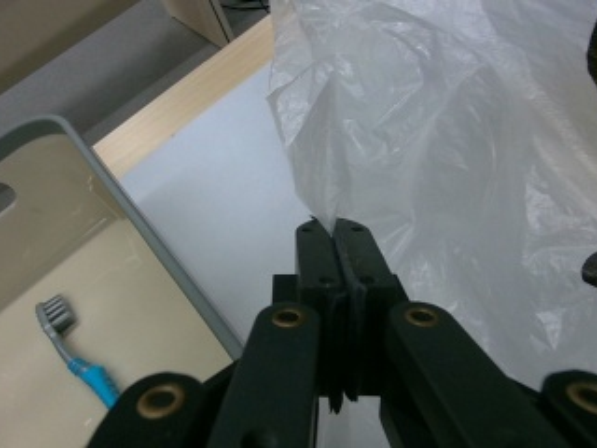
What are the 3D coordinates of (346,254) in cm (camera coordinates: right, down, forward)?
(1.1, 0.7, 9.4)

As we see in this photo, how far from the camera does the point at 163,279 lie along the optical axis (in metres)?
0.25

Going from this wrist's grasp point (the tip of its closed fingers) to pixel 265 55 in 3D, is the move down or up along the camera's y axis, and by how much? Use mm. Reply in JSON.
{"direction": "up", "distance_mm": 174}

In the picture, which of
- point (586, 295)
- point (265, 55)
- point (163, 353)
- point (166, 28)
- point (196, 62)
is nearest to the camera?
point (586, 295)

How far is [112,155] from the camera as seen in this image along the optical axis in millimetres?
376

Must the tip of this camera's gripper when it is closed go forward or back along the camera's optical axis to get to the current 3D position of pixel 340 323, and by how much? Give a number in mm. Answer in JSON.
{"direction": "back", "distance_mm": 31}

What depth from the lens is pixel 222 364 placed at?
21.0cm

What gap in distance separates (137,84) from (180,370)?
1.78 m

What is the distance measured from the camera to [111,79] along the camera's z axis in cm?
183.4

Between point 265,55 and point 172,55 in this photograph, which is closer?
point 265,55

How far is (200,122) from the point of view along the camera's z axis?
13.05 inches

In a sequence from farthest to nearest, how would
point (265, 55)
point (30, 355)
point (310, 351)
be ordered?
1. point (265, 55)
2. point (30, 355)
3. point (310, 351)

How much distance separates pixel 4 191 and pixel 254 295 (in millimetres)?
1755

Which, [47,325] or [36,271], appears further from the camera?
[36,271]

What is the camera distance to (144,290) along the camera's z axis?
9.84 inches

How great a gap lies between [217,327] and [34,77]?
245.9 centimetres

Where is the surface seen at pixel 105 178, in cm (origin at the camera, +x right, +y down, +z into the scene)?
(-8.8, -2.1, 18.4)

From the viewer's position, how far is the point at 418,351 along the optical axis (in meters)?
0.06

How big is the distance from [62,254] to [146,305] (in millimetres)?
89

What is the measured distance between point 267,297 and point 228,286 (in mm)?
27

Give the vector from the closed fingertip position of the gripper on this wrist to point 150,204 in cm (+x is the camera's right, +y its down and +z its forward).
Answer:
(-11.8, -2.2, 18.3)

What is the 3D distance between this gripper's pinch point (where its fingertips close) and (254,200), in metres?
0.16

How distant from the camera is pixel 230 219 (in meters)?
0.27

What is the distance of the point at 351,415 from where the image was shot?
0.18m

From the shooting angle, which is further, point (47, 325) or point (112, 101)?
point (112, 101)

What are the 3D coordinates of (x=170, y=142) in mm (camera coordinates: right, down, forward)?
(-103, -66, 327)

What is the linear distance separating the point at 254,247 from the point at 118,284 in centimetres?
9.2
